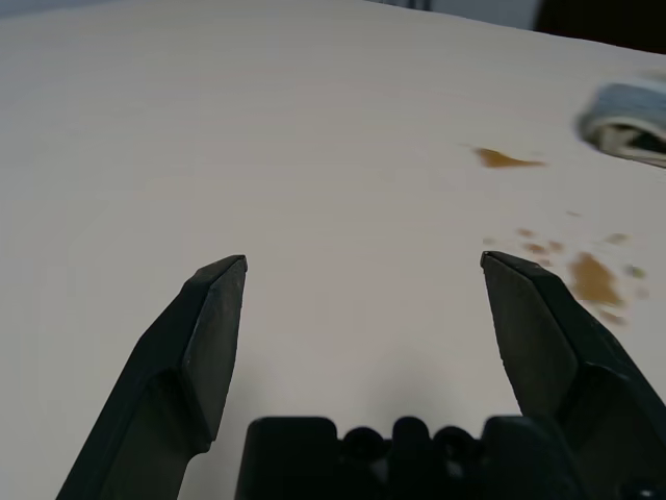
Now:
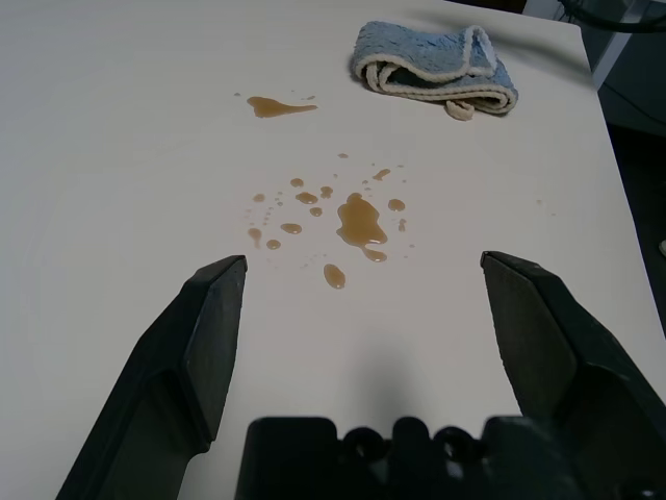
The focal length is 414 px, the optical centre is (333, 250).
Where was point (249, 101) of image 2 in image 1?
[476, 152]
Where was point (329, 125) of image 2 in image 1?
[557, 183]
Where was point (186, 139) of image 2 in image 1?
[420, 179]
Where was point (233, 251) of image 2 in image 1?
[461, 286]
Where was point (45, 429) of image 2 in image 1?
[309, 395]
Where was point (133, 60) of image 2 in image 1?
[376, 109]
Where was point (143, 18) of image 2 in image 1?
[384, 73]
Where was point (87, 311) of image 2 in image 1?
[341, 310]
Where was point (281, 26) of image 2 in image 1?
[507, 84]
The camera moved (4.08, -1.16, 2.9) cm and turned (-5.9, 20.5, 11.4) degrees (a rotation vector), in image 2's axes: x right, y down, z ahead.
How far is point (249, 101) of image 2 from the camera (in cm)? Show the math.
Match in image 1: (476, 152)
Lens distortion: small
With the camera's turn undone = (476, 152) rotated by (5.9, -20.5, -11.4) degrees = (300, 100)
Shift in x = 300 - 249 = 51 px
Pixels from centre = 300 - 333 = -33 px
Depth = (focal length * move right - pixels from centre * move ahead) / shift = (414 * 4.08 - (-33) * 2.9) / 51 = (1689.12 - (-95.7)) / 51 = 1784.82 / 51 = 35.0 cm
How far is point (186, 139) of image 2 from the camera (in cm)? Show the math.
Match in image 1: (420, 179)
Lens distortion: small
With the camera's turn undone = (420, 179) rotated by (5.9, -20.5, -11.4) degrees = (251, 133)
Shift in x = 251 - 186 = 65 px
Pixels from centre = 251 - 333 = -82 px
Depth = (focal length * move right - pixels from centre * move ahead) / shift = (414 * 4.08 - (-82) * 2.9) / 65 = (1689.12 - (-237.8)) / 65 = 1926.92 / 65 = 29.6 cm
